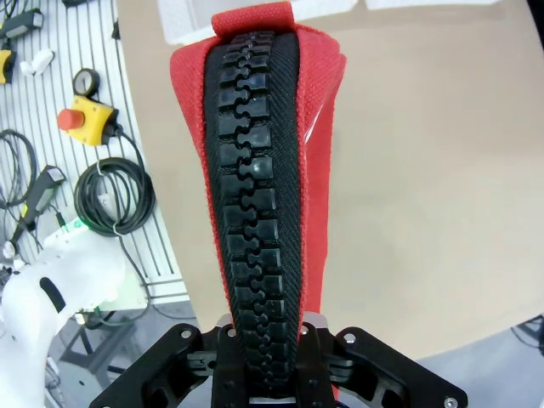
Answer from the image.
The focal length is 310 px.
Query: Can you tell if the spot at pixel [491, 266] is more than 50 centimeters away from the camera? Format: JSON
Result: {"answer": false}
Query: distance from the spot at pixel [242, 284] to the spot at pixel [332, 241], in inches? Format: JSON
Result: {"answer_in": 12.3}
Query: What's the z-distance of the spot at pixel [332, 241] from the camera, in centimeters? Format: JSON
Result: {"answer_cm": 37.8}
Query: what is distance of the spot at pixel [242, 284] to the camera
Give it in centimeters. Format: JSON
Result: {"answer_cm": 7.7}
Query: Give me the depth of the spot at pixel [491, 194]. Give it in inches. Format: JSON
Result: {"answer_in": 13.4}
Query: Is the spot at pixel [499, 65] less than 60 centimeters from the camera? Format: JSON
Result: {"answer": true}
